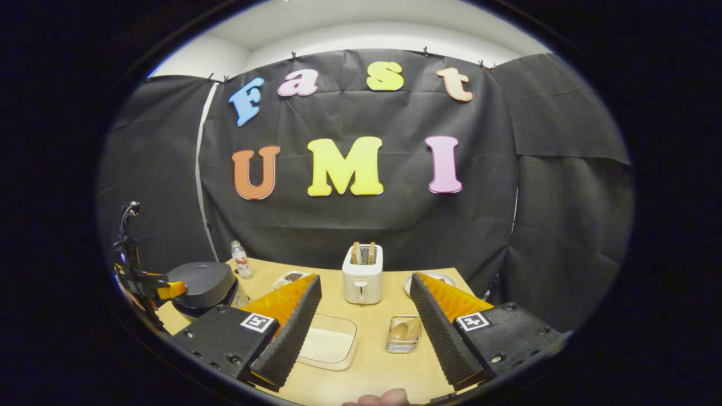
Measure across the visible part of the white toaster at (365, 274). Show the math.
Real span ≈ 11.1 cm
Edges: (343, 274), (381, 274)
Span in pixels = 381 − 343 = 38 px
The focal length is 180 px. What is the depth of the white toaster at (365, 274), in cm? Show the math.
Depth = focal length × real span / span in pixels = 180 × 11.1 / 38 = 52.6 cm
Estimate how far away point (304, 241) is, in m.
0.85
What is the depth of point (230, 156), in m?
0.77
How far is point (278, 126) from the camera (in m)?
0.79
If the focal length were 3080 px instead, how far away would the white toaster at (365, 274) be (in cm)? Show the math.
Depth = focal length × real span / span in pixels = 3080 × 11.1 / 38 = 899.7 cm
